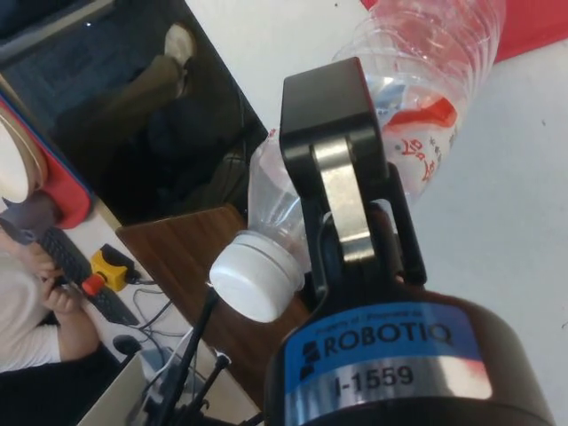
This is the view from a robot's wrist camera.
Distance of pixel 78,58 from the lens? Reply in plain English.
That's 2.08 m.
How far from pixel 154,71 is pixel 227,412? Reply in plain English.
Best guess: 1.02 m.
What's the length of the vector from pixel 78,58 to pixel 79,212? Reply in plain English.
The distance is about 1.18 m.
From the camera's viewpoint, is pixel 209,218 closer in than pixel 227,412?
yes
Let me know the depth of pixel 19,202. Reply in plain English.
It's 1.12 m away.
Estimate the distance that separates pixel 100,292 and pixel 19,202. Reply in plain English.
Estimated: 0.36 m.
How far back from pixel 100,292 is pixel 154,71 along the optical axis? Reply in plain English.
Roughly 0.24 m.
